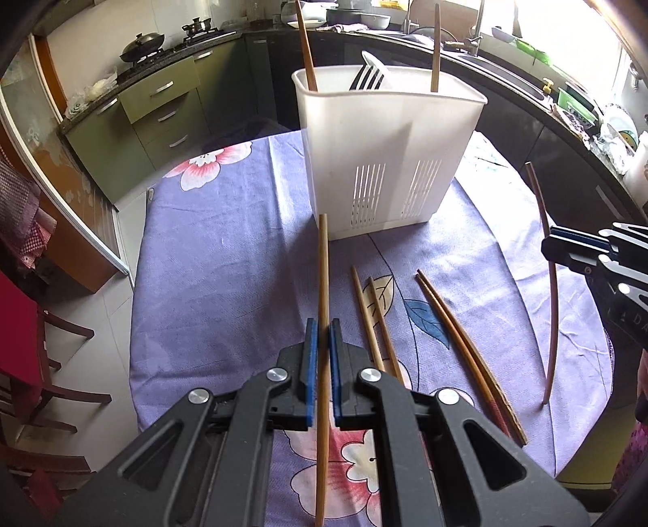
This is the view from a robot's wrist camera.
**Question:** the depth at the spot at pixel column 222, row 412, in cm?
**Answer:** Approximately 6.6 centimeters

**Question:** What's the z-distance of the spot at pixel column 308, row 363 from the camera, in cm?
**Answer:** Approximately 8.9 centimeters

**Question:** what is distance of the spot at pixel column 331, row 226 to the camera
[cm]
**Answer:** Approximately 23.7 centimeters

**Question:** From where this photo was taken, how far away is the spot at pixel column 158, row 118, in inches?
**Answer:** Approximately 43.7 inches

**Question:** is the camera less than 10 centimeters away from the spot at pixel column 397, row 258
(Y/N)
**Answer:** N

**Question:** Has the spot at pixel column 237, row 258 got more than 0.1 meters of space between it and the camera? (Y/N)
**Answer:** Y

